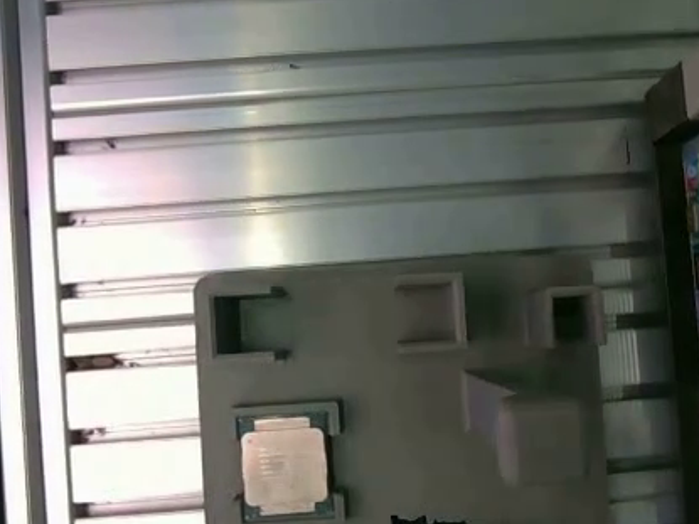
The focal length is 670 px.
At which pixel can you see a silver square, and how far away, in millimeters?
[285,465], 340 millimeters

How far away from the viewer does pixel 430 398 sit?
0.355m

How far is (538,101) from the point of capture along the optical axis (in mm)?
374

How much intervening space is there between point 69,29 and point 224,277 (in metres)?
0.164

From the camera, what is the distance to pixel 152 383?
1.203ft

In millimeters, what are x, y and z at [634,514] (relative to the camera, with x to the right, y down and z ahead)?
(157, 140, 351)

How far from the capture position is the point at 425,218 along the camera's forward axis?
14.56 inches

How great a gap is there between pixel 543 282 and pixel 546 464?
0.161m

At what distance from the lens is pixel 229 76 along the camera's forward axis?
1.250 feet

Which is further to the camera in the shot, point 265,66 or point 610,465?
point 265,66

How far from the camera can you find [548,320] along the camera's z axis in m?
0.317

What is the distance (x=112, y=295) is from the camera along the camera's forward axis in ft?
1.223

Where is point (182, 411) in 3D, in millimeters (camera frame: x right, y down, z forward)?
(-90, 82, 365)

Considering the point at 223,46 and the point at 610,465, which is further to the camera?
the point at 223,46

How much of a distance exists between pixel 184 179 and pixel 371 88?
0.116 m

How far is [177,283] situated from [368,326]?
107mm

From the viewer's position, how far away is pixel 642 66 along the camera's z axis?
0.374 metres
